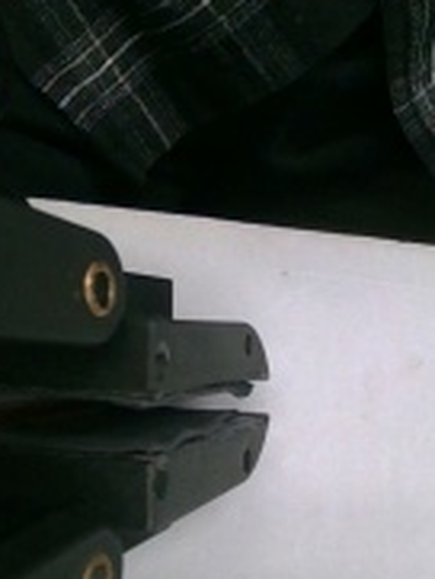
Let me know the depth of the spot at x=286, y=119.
229 mm.
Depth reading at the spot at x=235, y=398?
101 mm.
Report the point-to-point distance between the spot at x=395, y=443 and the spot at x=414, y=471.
7 mm.
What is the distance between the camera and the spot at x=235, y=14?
201 mm.
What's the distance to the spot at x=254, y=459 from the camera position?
94 mm.
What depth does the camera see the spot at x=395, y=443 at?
124 mm.
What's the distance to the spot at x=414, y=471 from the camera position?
125 mm.
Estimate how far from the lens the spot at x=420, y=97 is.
227 mm.
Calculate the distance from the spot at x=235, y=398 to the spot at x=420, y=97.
161 mm.
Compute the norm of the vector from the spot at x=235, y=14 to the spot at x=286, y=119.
40 mm.
